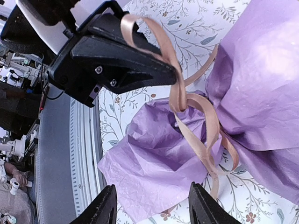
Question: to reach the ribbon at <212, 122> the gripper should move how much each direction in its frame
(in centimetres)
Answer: Seen from the gripper's frame, the fingertips reach the ribbon at <212, 122> by moving 5.6cm to the right, 1.9cm up and 5.8cm forward.

